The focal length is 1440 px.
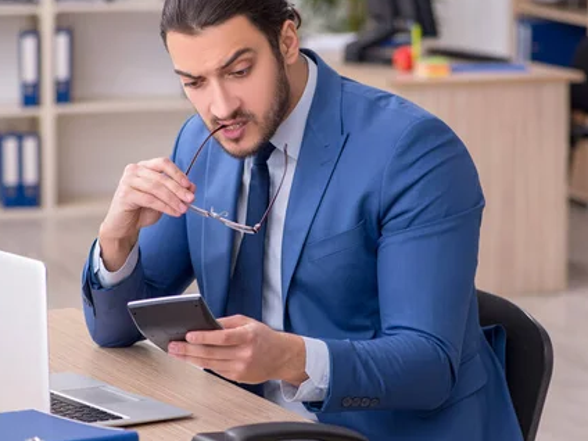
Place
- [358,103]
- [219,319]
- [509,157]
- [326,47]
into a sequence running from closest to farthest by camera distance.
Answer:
1. [219,319]
2. [358,103]
3. [509,157]
4. [326,47]

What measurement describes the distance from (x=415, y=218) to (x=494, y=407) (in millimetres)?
304

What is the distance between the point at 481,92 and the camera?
212 inches

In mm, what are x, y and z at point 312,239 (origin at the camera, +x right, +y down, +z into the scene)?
(27, 27, 2114)

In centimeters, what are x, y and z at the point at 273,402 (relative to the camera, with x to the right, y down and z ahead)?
(-3, 26, 210)

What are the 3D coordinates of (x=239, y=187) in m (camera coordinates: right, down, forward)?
(-0.08, -0.05, 2.24)

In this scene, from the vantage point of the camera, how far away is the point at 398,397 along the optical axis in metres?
1.96

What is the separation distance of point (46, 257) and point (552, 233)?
208 cm

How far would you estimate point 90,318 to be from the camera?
7.45 ft

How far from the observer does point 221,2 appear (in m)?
2.05

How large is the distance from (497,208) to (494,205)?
0.02 meters

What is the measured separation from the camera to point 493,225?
547 cm

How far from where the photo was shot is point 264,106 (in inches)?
82.6

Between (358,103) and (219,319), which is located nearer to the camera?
(219,319)

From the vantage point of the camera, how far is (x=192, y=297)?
1.75m

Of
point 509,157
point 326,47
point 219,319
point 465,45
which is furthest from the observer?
point 465,45

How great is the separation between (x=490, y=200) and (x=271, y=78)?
3452 millimetres

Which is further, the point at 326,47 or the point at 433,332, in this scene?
the point at 326,47

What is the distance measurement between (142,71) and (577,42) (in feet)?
7.35

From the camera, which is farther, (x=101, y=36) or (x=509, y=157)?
(x=101, y=36)

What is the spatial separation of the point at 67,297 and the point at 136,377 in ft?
10.6

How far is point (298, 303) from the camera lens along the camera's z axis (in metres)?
2.13

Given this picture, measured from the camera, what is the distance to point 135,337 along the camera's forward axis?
7.48 ft
